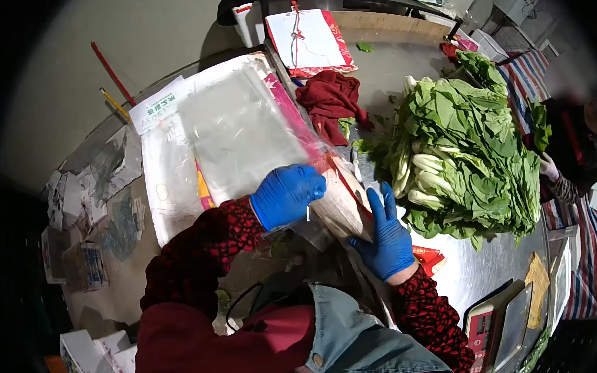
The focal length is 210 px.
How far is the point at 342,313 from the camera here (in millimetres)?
261

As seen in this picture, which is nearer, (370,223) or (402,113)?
(370,223)

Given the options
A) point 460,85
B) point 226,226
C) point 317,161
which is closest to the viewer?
point 226,226

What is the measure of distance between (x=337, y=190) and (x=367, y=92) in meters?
0.442

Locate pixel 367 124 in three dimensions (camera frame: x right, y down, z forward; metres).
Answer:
(0.193, -0.180, 0.549)

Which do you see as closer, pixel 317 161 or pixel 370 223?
pixel 370 223

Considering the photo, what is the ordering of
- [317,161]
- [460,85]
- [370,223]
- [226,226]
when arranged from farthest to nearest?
1. [460,85]
2. [317,161]
3. [370,223]
4. [226,226]

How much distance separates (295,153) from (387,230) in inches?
11.21

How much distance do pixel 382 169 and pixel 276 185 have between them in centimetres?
34.4

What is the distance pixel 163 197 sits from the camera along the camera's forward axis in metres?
0.477

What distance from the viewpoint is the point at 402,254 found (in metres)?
0.272

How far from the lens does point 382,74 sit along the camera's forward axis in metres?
0.612

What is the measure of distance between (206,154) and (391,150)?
1.616 feet

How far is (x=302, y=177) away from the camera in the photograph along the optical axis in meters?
0.289

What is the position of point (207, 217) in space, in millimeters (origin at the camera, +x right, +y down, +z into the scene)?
(-133, 43, 277)

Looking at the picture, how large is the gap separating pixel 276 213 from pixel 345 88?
18.55 inches

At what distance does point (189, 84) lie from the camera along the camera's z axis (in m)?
0.594

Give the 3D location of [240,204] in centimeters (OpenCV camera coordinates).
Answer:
(-8.4, 2.6, 28.9)

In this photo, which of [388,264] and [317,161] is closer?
[388,264]

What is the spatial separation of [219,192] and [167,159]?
0.741 feet

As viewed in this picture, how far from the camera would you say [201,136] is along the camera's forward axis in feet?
1.720

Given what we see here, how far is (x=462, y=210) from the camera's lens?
38.9 cm

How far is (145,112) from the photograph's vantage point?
1.727ft
